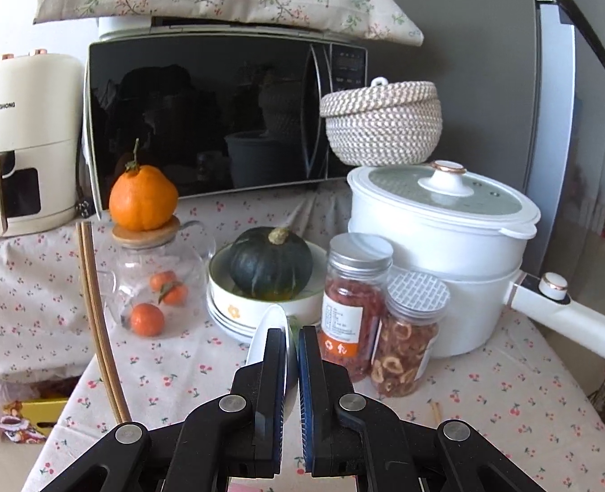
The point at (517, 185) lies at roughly 49.9 centimeters from the camera.
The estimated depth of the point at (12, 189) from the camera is 36.2 centimeters.
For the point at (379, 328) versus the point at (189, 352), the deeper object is the point at (189, 352).
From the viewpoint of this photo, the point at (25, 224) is 39.4 centimeters away.
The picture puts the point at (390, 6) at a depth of 44.7 centimeters.
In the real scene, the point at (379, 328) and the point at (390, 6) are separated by 51.4 centimeters, point to point.
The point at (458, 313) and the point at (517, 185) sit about 34.1 centimeters from each other.
